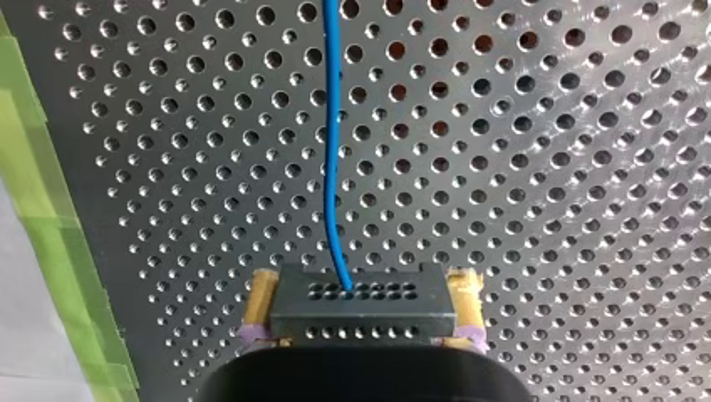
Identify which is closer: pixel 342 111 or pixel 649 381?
pixel 342 111

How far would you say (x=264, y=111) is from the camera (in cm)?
26.2

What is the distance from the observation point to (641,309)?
0.302m

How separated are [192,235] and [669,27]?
27.0 cm

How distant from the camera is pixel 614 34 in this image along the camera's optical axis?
0.748 ft

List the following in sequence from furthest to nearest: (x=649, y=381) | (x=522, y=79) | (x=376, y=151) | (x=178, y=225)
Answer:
(x=649, y=381)
(x=178, y=225)
(x=376, y=151)
(x=522, y=79)

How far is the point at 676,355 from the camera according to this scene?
0.315 meters

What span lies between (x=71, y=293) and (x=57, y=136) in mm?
119

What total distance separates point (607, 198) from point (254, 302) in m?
0.215

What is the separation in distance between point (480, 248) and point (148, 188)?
0.640 feet

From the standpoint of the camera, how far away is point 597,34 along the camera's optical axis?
227 mm

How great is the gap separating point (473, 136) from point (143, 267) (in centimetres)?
22.1

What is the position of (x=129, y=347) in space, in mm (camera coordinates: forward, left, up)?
(366, 164, -96)

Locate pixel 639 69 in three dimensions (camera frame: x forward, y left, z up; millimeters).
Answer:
(232, -129, 67)

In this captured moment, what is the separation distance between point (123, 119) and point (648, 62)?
0.262m

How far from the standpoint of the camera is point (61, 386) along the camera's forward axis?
40.1cm

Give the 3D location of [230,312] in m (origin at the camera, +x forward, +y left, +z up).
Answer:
(0.338, 0.085, -0.065)

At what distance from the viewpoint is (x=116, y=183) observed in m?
0.295

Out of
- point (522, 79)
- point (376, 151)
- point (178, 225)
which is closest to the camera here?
point (522, 79)

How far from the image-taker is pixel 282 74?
9.88 inches

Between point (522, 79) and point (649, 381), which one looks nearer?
point (522, 79)

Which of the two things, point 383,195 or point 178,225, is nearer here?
point 383,195

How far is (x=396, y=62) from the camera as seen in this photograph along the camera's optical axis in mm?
242
